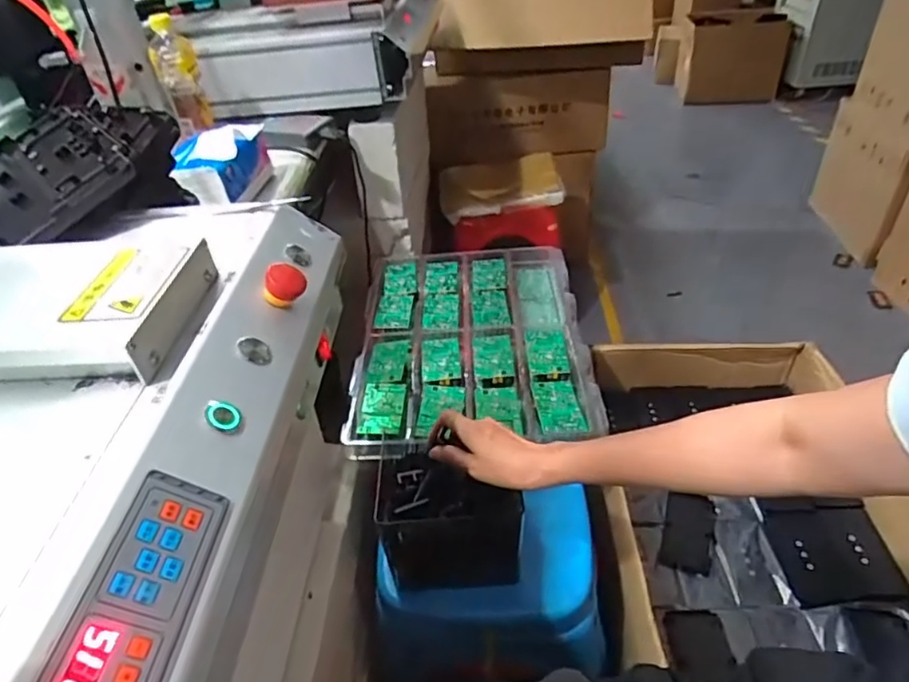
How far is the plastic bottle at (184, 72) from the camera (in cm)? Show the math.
Opposite edges: (154, 13), (201, 131)
True span ≈ 20.0 cm
Apparent span = √((201 - 154)² + (131 - 13)²) = 127 px
Focal length ≈ 590 px
Distance from the camera = focal length × true span / apparent span = 590 × 20.0 / 127 = 92.9 cm
